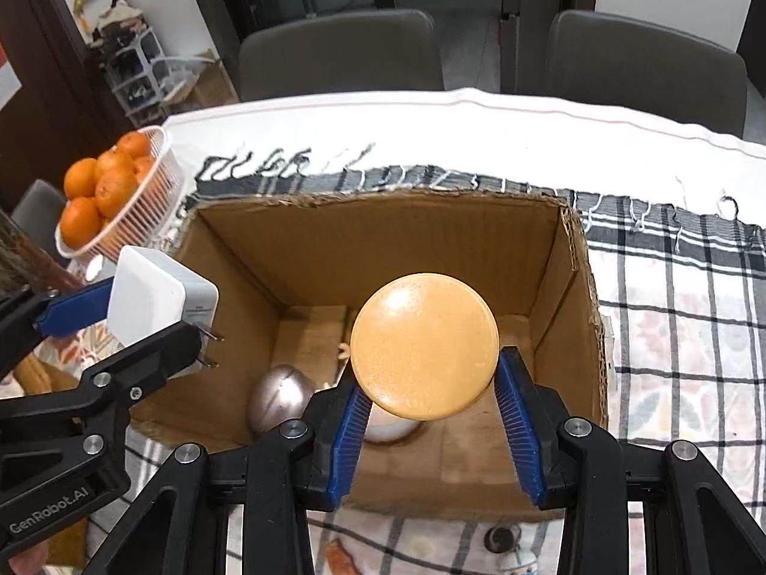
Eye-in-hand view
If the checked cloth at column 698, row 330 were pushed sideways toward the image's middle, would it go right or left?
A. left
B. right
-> A. left
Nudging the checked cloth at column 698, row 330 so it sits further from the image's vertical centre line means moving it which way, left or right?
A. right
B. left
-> A. right
